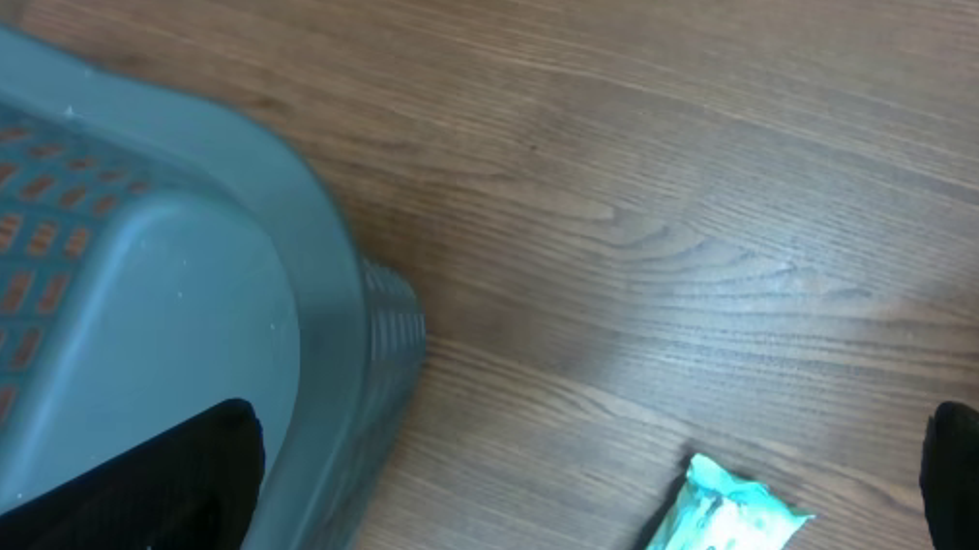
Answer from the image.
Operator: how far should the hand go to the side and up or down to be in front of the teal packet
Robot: That's 89 millimeters to the right and 267 millimeters down.
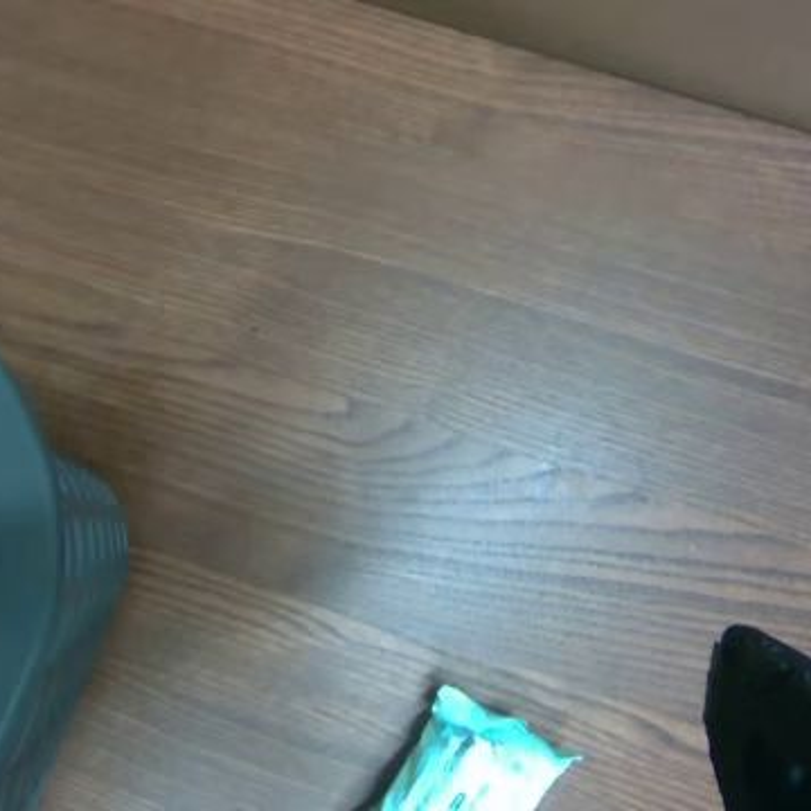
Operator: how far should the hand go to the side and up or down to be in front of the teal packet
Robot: That's 89 millimeters to the right and 267 millimeters down.
